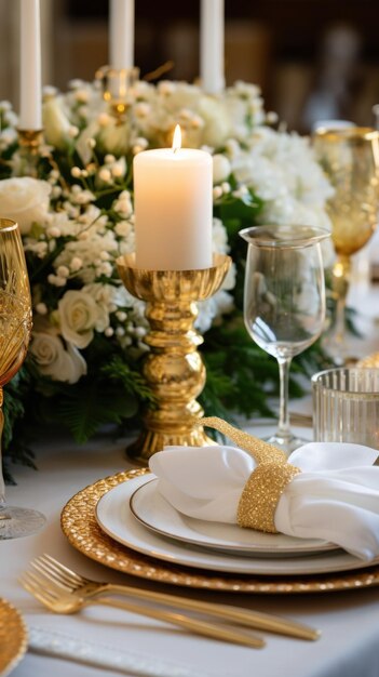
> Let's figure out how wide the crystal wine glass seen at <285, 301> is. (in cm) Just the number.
7
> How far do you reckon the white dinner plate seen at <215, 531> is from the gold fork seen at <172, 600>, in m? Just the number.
0.10
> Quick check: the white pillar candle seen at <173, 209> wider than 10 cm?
No
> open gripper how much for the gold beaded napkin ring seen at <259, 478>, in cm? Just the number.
4
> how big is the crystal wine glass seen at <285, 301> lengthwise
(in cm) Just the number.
19
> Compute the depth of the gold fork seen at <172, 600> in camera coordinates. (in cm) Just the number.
126
